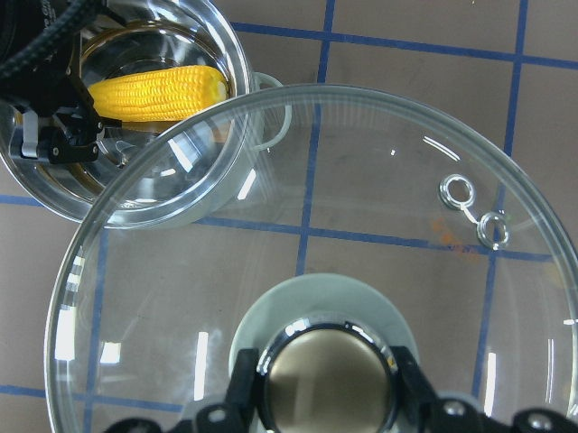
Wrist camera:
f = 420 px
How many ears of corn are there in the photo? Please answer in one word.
One
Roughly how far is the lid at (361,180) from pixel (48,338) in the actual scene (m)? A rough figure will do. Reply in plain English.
The 3D distance between the lid at (361,180) and pixel (48,338) comes to 0.36 m.
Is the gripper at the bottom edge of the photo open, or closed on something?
Closed on the round knob
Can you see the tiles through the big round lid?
Yes, it's see-through
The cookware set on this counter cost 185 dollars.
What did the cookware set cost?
The cookware set cost 185 dollars.
